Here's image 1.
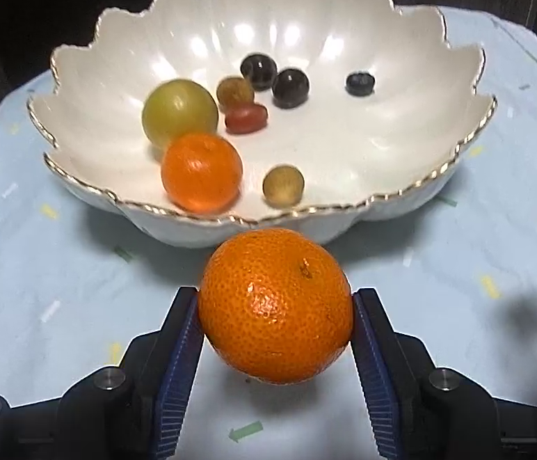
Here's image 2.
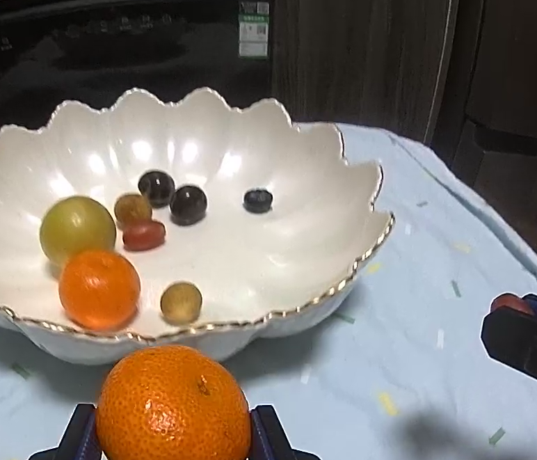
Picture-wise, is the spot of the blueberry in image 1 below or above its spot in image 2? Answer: above
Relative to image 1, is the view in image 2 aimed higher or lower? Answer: higher
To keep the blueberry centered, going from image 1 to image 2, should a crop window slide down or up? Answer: down
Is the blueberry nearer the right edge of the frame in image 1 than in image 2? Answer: yes
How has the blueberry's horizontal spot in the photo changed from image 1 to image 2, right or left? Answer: left
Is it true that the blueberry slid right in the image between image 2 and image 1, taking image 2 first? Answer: yes
